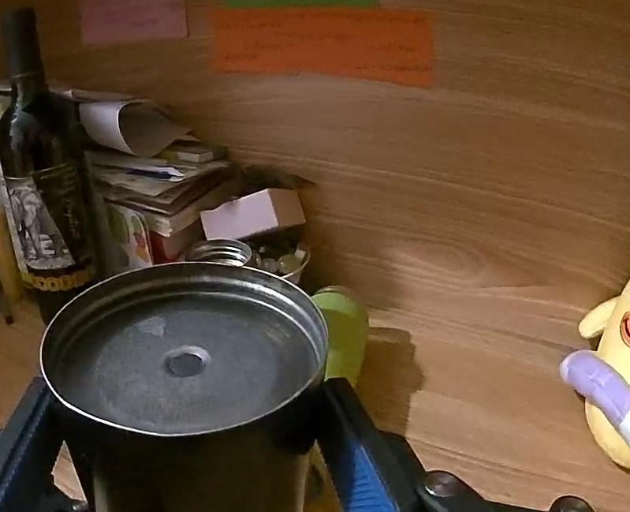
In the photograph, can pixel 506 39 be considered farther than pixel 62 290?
No

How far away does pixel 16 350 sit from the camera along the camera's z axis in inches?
15.11

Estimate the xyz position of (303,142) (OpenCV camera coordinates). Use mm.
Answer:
(-8, -106, 452)

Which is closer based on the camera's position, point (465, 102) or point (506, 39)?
point (506, 39)

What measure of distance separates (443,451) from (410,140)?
9.97 inches

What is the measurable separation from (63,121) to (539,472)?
1.498ft

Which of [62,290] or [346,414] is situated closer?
[346,414]

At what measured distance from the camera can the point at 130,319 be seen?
0.398 ft

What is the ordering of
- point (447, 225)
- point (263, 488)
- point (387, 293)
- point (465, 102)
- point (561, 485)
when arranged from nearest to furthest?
point (263, 488) < point (561, 485) < point (465, 102) < point (447, 225) < point (387, 293)

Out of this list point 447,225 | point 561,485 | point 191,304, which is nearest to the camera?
point 191,304

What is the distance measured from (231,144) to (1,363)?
31.1cm

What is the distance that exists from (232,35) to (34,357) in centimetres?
35.5

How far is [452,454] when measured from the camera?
12.77 inches

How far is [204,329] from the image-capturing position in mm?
122

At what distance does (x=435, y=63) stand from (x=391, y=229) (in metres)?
0.159

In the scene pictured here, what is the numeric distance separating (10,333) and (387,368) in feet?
1.170

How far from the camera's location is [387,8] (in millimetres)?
367

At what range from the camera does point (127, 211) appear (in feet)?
1.345

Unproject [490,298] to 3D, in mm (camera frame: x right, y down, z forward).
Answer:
(169, 38, 444)

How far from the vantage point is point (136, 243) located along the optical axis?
42.4 centimetres

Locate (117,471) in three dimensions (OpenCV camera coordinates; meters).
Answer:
(-0.039, 0.045, 0.088)

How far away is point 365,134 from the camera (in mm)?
427

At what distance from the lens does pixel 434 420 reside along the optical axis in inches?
14.00
